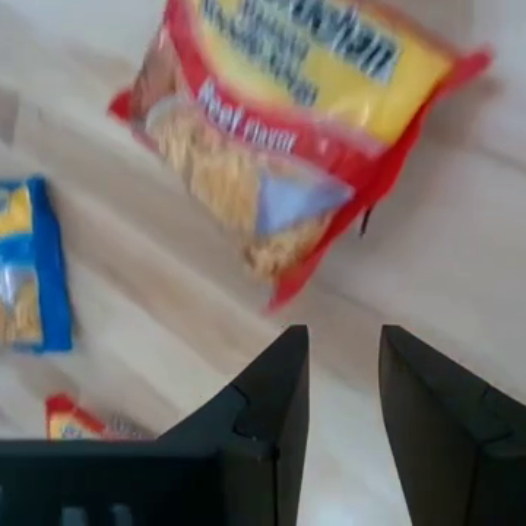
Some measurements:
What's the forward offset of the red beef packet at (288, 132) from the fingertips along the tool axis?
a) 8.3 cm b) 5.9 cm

a

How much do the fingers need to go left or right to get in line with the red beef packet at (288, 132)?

1.5 cm left

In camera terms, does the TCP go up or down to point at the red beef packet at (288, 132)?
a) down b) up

b

